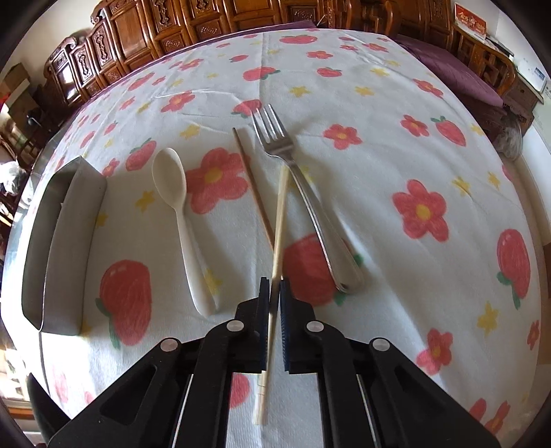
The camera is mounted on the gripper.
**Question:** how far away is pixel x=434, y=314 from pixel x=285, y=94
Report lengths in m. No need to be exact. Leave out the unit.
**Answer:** 0.26

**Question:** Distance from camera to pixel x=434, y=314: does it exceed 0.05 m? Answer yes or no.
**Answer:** Yes

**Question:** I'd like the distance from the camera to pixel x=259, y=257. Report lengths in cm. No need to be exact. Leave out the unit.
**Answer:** 15

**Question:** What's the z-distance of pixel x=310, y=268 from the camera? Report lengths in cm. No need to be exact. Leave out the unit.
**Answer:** 14

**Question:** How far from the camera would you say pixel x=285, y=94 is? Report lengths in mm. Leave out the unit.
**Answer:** 214

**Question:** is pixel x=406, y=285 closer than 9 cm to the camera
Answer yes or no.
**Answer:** No

